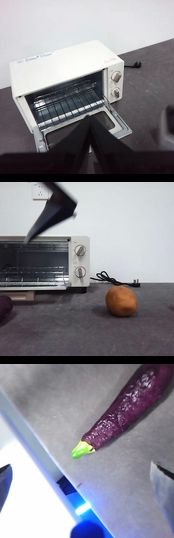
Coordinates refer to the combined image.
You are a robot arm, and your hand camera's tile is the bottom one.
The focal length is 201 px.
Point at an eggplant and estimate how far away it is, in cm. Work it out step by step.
Location: (130, 402)
Edges: (114, 400), (137, 419)
Size in pixels = √((137 - 114)² + (419 - 400)²) = 30 px
Physical size ≈ 3.8 cm
Distance = focal length × physical size / size in pixels = 201 × 3.8 / 30 = 25.5 cm
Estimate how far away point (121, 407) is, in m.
0.25
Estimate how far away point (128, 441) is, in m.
0.27
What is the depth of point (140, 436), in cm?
26.7
